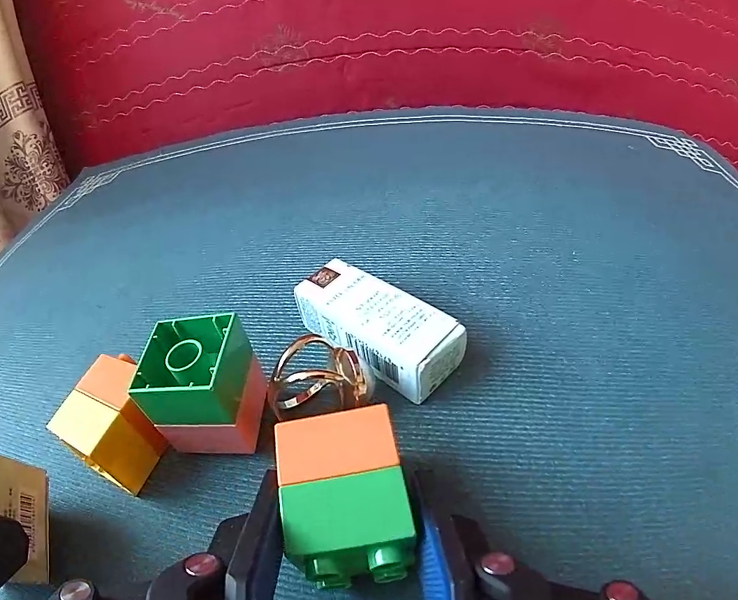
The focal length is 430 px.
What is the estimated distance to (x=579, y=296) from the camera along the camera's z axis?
0.595 feet

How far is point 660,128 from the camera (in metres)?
0.382

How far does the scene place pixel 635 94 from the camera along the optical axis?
0.431 meters

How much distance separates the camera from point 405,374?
0.140 m

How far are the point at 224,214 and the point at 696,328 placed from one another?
28.8cm

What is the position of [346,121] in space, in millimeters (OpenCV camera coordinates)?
(-20, -181, 409)

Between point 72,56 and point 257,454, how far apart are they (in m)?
0.642

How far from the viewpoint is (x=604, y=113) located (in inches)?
17.84

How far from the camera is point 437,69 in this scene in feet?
1.491

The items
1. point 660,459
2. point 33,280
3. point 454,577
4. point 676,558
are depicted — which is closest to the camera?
point 454,577

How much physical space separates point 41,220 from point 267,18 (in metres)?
0.351

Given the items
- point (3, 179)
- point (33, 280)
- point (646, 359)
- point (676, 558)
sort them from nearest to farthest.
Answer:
point (676, 558) → point (646, 359) → point (33, 280) → point (3, 179)

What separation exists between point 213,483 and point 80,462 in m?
0.068

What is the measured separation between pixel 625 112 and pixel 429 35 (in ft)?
0.859

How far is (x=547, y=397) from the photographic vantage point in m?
0.143

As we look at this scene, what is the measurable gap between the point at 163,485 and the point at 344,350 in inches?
3.22

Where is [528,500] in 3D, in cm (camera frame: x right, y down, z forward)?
(5.0, 5.9, 11.5)

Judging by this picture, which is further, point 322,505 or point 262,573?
point 322,505

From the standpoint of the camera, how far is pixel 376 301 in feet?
0.506

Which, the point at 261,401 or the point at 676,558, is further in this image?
the point at 261,401

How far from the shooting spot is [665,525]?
0.098 m

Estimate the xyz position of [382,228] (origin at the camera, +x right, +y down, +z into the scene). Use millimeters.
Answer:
(8, -40, 239)

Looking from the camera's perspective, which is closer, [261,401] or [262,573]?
[262,573]
